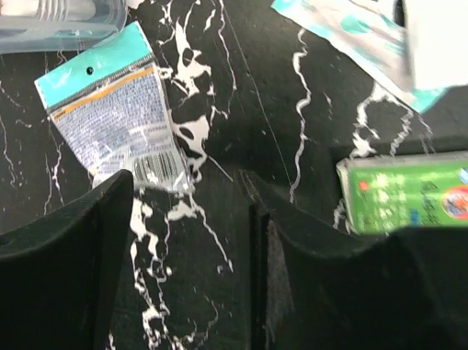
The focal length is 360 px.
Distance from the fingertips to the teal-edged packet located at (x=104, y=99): 9 centimeters.
